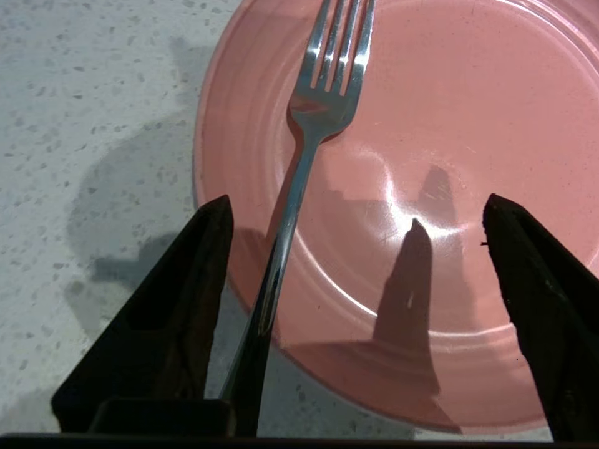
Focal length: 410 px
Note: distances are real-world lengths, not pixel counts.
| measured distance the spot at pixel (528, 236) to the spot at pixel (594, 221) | 8.0 cm |
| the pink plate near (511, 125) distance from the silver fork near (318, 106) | 7.8 cm |
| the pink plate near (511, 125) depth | 15.6 cm |
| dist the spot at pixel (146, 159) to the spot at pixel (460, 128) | 12.5 cm |
